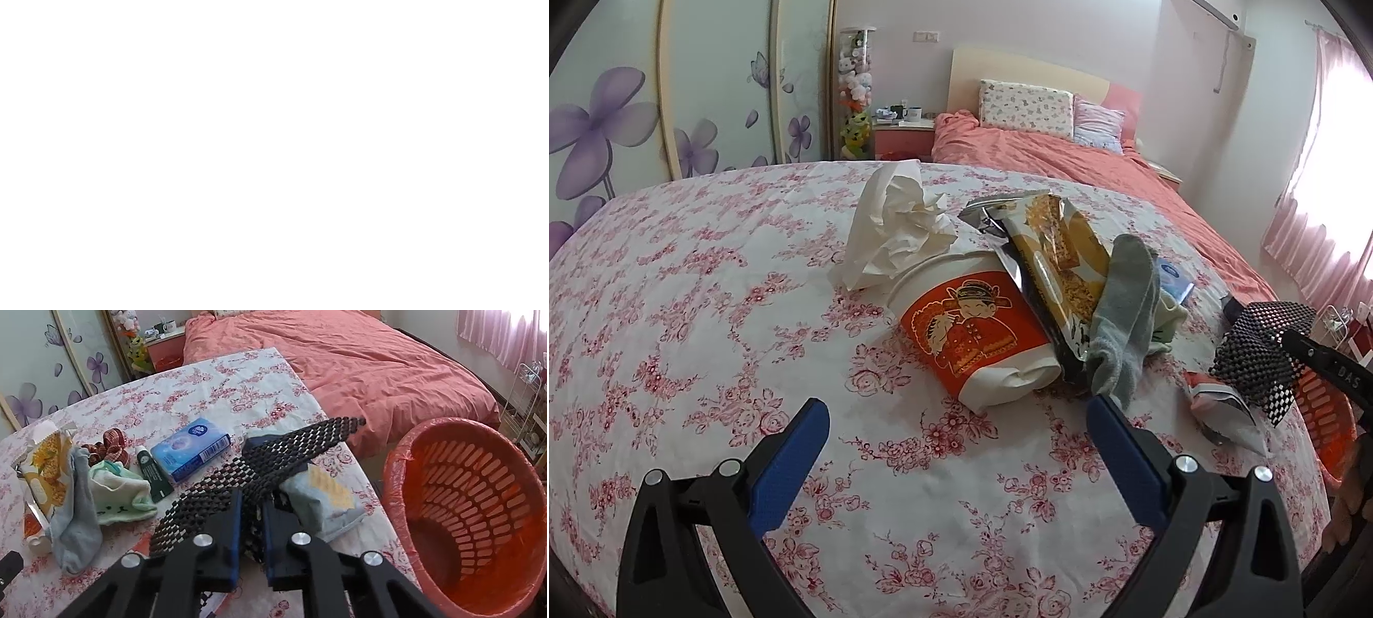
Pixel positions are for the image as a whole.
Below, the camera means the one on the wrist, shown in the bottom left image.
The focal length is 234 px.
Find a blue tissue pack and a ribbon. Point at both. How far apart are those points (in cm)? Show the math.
Blue tissue pack: pixel (191, 448), depth ≈ 22.8 cm
Ribbon: pixel (111, 444), depth ≈ 24.6 cm
Offset across the image ≈ 10.9 cm
Depth offset = 24.6 - 22.8 = 1.8 cm
Straight-line distance = sqrt(offset across the image^2 + depth offset^2) = sqrt(10.9^2 + 1.8^2) = 11.0 cm
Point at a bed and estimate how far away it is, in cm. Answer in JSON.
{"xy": [366, 358], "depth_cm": 96.0}
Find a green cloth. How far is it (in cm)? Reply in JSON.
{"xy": [119, 495], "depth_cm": 17.1}
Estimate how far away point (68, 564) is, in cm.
13.9
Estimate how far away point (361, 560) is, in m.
0.062
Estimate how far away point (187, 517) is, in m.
0.134
